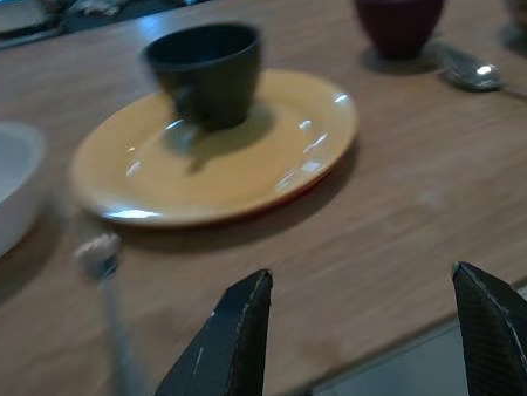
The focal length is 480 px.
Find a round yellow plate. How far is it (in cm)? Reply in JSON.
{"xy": [213, 147], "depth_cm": 35.5}
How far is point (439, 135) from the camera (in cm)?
34.6
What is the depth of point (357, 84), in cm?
42.6
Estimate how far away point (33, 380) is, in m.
0.218
